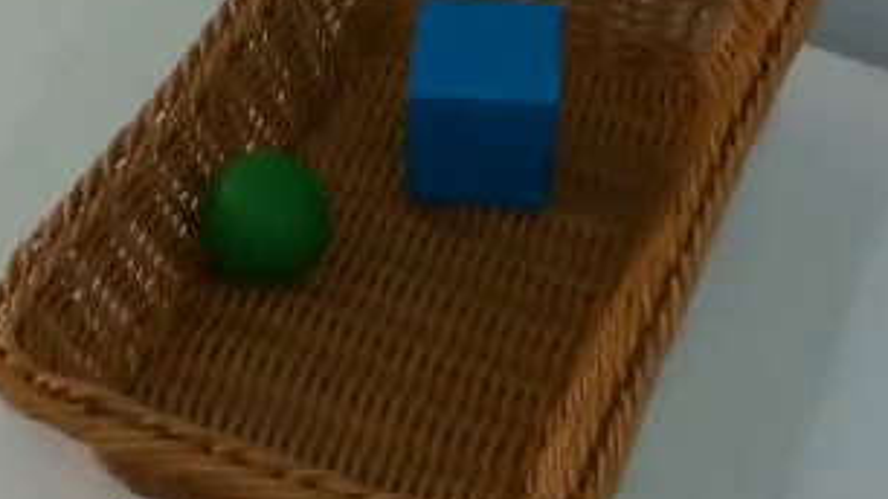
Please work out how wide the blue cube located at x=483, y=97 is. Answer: roughly 0.049 m
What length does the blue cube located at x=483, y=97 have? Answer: roughly 0.070 m
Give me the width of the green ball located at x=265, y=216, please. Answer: roughly 0.044 m
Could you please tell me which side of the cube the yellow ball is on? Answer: The ball is green rather than yellow, and it is to the left of the cube.
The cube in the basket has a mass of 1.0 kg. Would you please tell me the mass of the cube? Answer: 1.0 kg
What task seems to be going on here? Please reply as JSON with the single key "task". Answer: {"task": "picking objects from or placing them into a basket"}
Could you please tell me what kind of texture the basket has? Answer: A woven wicker texture
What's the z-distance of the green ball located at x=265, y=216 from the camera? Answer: roughly 0.569 m
